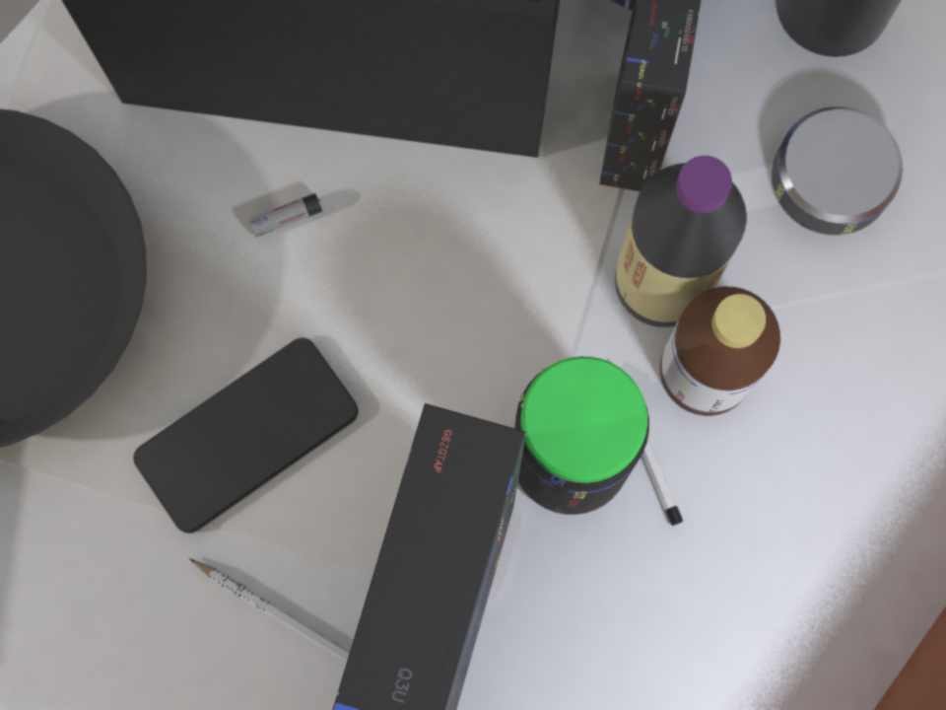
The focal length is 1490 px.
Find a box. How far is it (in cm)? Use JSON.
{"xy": [649, 90], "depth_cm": 88.2}
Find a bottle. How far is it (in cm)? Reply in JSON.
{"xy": [719, 350], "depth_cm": 90.4}
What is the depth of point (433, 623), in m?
0.70
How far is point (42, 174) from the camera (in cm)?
105.1
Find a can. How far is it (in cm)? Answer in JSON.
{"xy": [837, 171], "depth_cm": 101.7}
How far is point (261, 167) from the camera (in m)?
1.05
